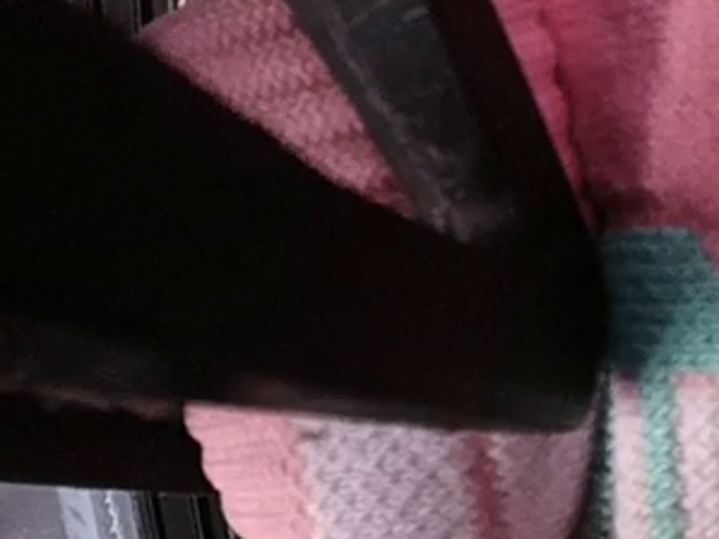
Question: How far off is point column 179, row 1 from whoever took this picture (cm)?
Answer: Roughly 15.4 cm

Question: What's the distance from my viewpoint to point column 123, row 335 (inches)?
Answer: Roughly 1.2 in

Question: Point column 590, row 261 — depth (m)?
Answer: Roughly 0.060 m

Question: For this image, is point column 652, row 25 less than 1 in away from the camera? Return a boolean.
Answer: False

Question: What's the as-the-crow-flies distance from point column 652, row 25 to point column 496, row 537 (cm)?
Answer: Roughly 4.1 cm

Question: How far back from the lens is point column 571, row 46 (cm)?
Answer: Roughly 6.2 cm

